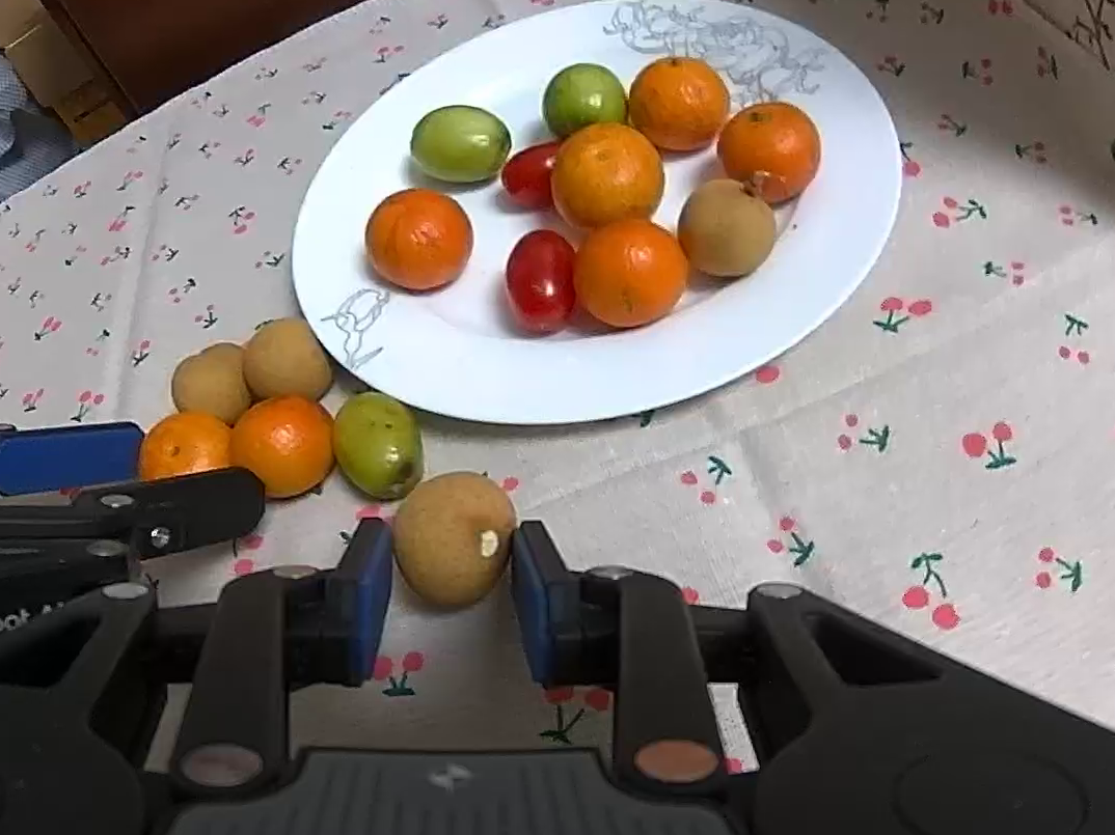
> From the green fruit at (x=460, y=143), which vertical direction in the image leads to the white plate at (x=449, y=354)? Say up or down.
down
> Does the green fruit at (x=460, y=143) have a width smaller than 0.07 meters? Write 1 for yes and 0 for no.
1
> Measured against the white plate at (x=449, y=354), does the orange at (x=771, y=143) sit left or right in the frame?
right
> Getting the green fruit at (x=460, y=143) to the orange at (x=771, y=143) means moving it which way on screen, right or left?
right
